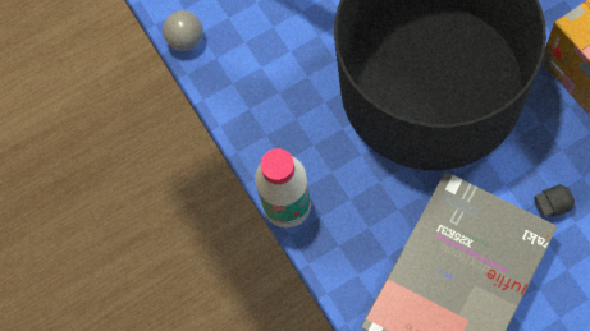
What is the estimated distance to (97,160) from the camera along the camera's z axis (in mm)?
1950

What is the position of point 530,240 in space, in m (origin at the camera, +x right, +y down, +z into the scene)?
(0.227, 0.072, 0.907)

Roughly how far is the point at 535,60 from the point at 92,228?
1.18 meters

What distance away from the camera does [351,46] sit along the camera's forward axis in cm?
102.0

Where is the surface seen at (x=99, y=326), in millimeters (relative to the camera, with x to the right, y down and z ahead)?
(-369, 305, 1821)

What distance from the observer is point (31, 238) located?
74.72 inches

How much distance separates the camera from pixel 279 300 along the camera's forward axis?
5.950 feet

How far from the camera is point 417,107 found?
99.8 centimetres

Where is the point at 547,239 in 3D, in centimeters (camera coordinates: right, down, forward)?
(24.3, 7.1, 90.7)

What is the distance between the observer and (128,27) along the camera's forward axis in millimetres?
2059

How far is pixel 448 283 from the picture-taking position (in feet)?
2.95

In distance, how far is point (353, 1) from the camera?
958mm

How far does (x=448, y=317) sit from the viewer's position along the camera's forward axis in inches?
34.86
